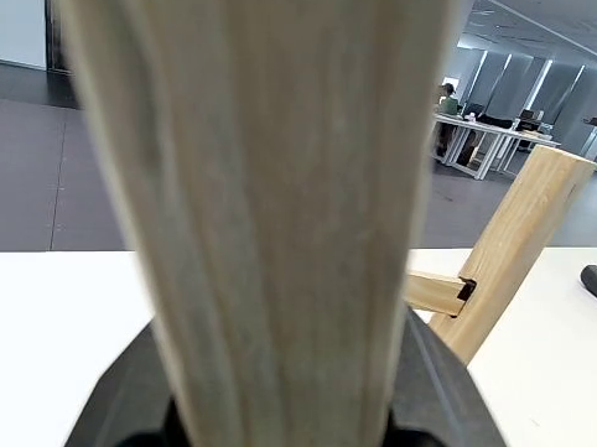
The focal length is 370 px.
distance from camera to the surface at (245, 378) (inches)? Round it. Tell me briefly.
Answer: The range from the camera to the surface at (245, 378) is 2 in.
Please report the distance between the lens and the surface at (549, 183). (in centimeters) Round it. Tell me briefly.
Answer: The z-distance from the camera to the surface at (549, 183) is 16 cm.
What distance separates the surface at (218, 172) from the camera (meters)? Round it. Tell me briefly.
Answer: Seen from the camera, the surface at (218, 172) lies at a depth of 0.05 m.
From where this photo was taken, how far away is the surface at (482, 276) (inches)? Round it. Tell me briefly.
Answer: The z-distance from the camera to the surface at (482, 276) is 7 in.
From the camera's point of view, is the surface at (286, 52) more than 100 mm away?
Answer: No.
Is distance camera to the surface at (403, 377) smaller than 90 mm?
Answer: Yes.
